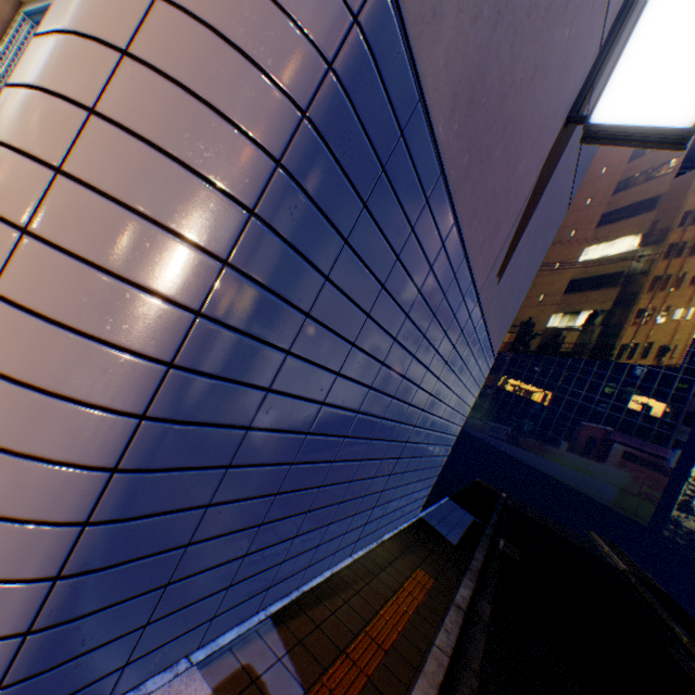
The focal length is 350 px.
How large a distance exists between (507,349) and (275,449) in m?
34.5

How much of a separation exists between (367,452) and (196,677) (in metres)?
2.43

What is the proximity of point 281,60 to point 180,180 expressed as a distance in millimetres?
732

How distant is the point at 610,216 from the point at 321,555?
3579 cm

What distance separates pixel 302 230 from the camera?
1973mm

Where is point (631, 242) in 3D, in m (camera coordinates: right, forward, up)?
(20.91, 25.59, 7.72)

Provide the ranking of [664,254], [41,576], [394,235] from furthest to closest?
[664,254]
[394,235]
[41,576]

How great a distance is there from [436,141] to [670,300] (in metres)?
25.9

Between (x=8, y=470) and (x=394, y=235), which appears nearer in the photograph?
(x=8, y=470)

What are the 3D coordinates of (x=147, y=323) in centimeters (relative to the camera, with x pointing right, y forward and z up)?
(-89, 155, 11)

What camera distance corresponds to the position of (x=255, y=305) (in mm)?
1910

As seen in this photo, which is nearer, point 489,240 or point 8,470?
point 8,470

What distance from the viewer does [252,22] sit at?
4.96 ft

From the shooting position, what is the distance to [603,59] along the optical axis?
5.75 meters

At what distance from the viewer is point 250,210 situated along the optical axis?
1686 mm

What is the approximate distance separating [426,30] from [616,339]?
88.5 feet

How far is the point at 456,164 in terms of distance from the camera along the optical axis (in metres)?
3.21

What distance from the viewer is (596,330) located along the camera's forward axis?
2467 centimetres

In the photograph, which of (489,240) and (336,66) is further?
(489,240)

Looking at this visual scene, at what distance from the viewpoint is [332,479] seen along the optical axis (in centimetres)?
368

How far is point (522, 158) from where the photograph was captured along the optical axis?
184 inches

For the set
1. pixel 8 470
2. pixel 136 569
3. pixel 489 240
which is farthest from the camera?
pixel 489 240

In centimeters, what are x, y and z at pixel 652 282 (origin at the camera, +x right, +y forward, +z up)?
(1970, 2247, 418)
